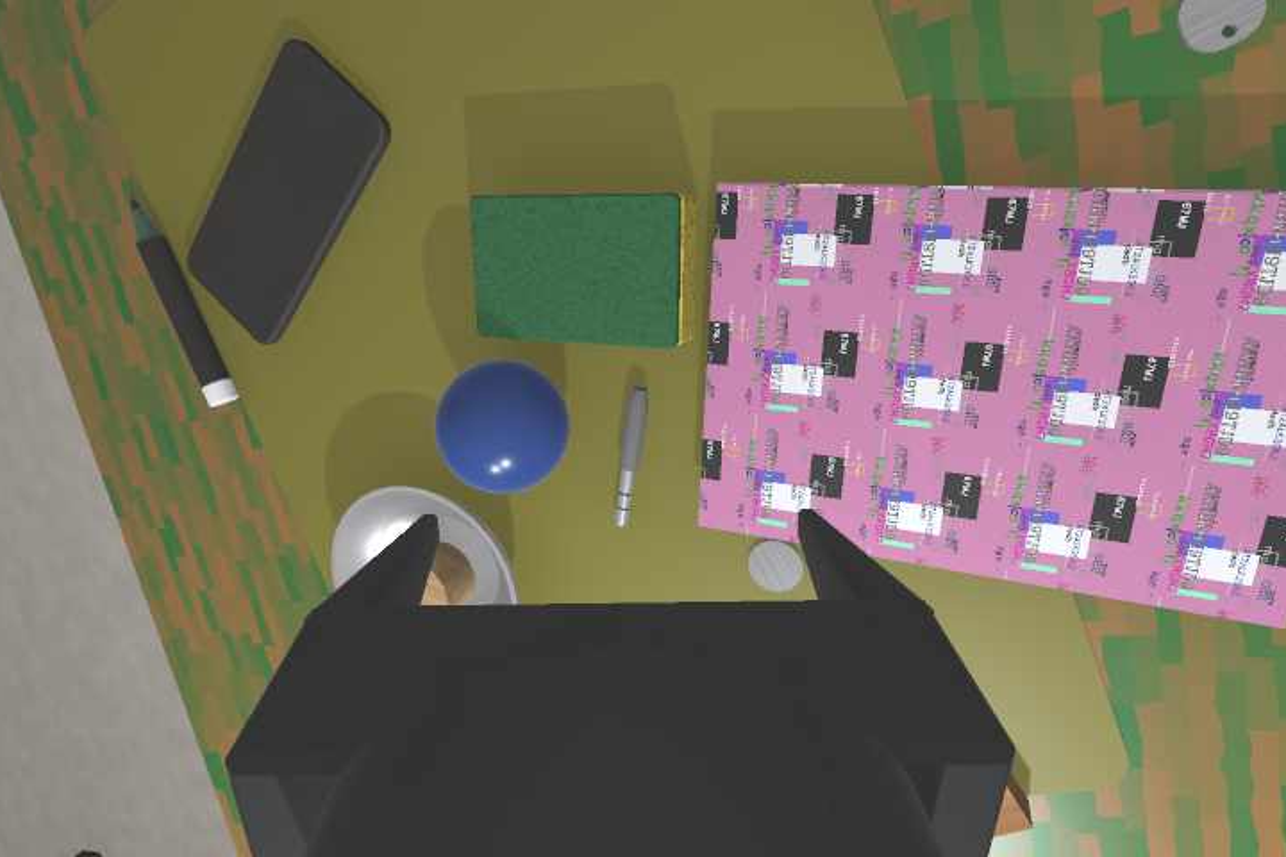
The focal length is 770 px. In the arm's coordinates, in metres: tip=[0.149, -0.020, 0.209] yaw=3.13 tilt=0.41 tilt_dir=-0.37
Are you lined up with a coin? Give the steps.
Coin: pixel (776, 565)
Where the gripper would land: (760, 383)
Offset right in the image ≈ 0.007 m
Offset up in the image ≈ -0.087 m
Image right, in the arm's axes = (cos(yaw), sin(yaw)) = (cos(3.13), sin(3.13)) = (-1.000, 0.012)
Image up, in the arm's axes = (-sin(yaw), cos(yaw)) = (-0.012, -1.000)
Move = offset right · image right + offset up · image up = 0.007 · (-1.000, 0.012) + (-0.087) · (-0.012, -1.000) = (-0.006, 0.087) m
New position = tip + move = (0.149, -0.020) + (-0.006, 0.087) = (0.143, 0.067) m
Distance to move = √((-0.006)² + 0.087²) = 0.087 m
Lined up (within 0.02 m)? 0.087 ≥ 0.02, so no
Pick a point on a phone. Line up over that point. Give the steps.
Phone: pixel (286, 191)
Where the gripper would land: (760, 383)
Offset right in the image ≈ -0.245 m
Offset up in the image ≈ 0.080 m
Image right, in the arm's axes = (cos(yaw), sin(yaw)) = (cos(3.13), sin(3.13)) = (-1.000, 0.012)
Image up, in the arm's axes = (-sin(yaw), cos(yaw)) = (-0.012, -1.000)
Move = offset right · image right + offset up · image up = -0.245 · (-1.000, 0.012) + 0.080 · (-0.012, -1.000) = (0.244, -0.083) m
New position = tip + move = (0.149, -0.020) + (0.244, -0.083) = (0.393, -0.103) m
Distance to move = √(0.244² + (-0.083)²) = 0.258 m
Lined up before moving (within 0.02 m)? 0.258 ≥ 0.02, so no
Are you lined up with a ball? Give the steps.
Ball: pixel (502, 425)
Where the gripper would land: (760, 383)
Offset right in the image ≈ -0.099 m
Offset up in the image ≈ -0.017 m
Image right, in the arm's axes = (cos(yaw), sin(yaw)) = (cos(3.13), sin(3.13)) = (-1.000, 0.012)
Image up, in the arm's axes = (-sin(yaw), cos(yaw)) = (-0.012, -1.000)
Move = offset right · image right + offset up · image up = -0.099 · (-1.000, 0.012) + (-0.017) · (-0.012, -1.000) = (0.099, 0.016) m
New position = tip + move = (0.149, -0.020) + (0.099, 0.016) = (0.248, -0.004) m
Distance to move = √(0.099² + 0.016²) = 0.100 m
Lined up (within 0.02 m)? 0.100 ≥ 0.02, so no
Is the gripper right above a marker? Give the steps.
Marker: pixel (183, 311)
Where the gripper would land: (760, 383)
Offset right in the image ≈ -0.325 m
Offset up in the image ≈ 0.018 m
Image right, in the arm's axes = (cos(yaw), sin(yaw)) = (cos(3.13), sin(3.13)) = (-1.000, 0.012)
Image up, in the arm's axes = (-sin(yaw), cos(yaw)) = (-0.012, -1.000)
Move = offset right · image right + offset up · image up = -0.325 · (-1.000, 0.012) + 0.018 · (-0.012, -1.000) = (0.325, -0.022) m
New position = tip + move = (0.149, -0.020) + (0.325, -0.022) = (0.474, -0.042) m
Distance to move = √(0.325² + (-0.022)²) = 0.326 m
Lined up (within 0.02 m)? 0.326 ≥ 0.02, so no
